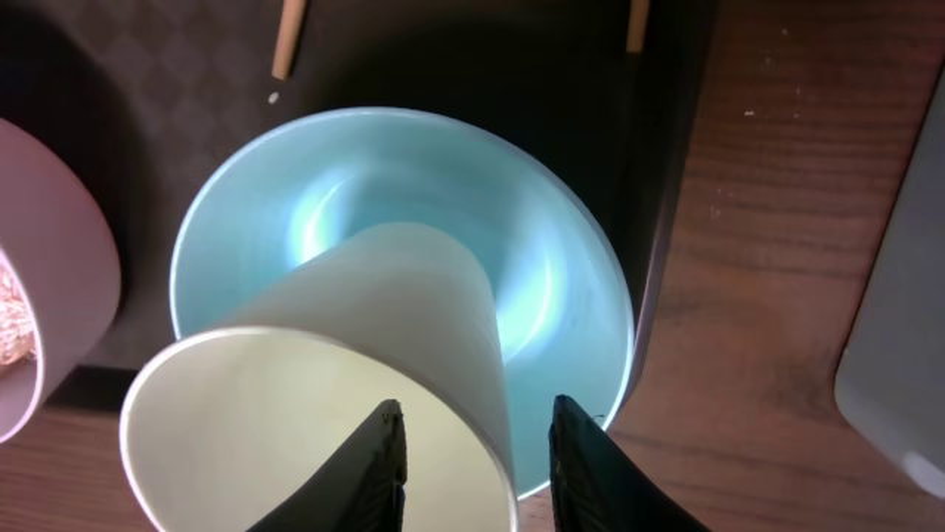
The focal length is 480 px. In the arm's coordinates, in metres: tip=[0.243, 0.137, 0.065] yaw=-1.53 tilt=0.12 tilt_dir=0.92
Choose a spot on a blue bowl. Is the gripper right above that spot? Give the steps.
Blue bowl: pixel (356, 169)
Spot straight below the gripper: (488, 296)
Gap right in the picture ~ -0.040 m
Gap up in the picture ~ 0.042 m
Picture right, in the arm's axes = (cos(yaw), sin(yaw)) = (cos(-1.53), sin(-1.53)) = (0.041, -0.999)
Picture up, in the arm's axes = (-sin(yaw), cos(yaw)) = (0.999, 0.041)
Move = gap right * picture right + gap up * picture up = -0.040 * (0.041, -0.999) + 0.042 * (0.999, 0.041) = (0.040, 0.042) m
Goal = tip + move = (0.243, 0.137) + (0.040, 0.042) = (0.283, 0.179) m
Length of the move = sqrt(0.040**2 + 0.042**2) = 0.058 m
Lined up (within 0.02 m)? 0.058 >= 0.02, so no
